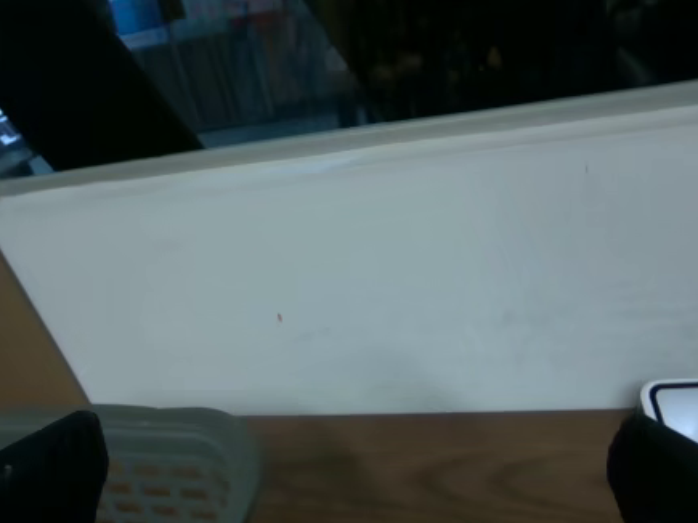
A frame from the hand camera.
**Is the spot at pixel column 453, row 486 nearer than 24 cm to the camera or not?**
No

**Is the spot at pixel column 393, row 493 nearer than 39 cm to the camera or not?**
No

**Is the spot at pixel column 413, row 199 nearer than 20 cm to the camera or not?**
No

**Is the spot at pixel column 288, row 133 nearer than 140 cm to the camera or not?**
Yes

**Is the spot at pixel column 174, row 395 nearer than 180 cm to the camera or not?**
Yes

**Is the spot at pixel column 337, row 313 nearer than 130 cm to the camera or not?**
Yes

